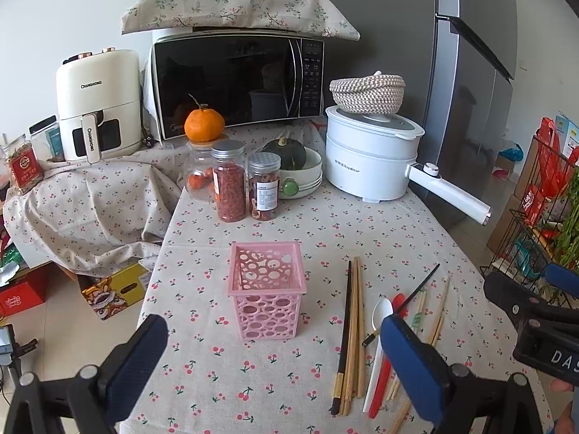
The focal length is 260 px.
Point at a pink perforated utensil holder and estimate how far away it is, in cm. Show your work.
Pixel: (266, 275)
Edge pixels: (267, 242), (267, 339)
Size in pixels = 339 - 242 = 97 px
Real size ≈ 11.9 cm
Distance from the camera = focal length × real size / size in pixels = 260 × 11.9 / 97 = 31.9 cm
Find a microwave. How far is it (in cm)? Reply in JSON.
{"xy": [255, 77], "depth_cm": 53.3}
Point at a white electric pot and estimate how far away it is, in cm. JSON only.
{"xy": [370, 152], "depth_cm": 46.5}
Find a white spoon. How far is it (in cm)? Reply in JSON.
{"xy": [384, 309], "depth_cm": 33.1}
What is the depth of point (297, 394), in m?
0.249
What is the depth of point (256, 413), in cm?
23.2
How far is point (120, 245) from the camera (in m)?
0.606
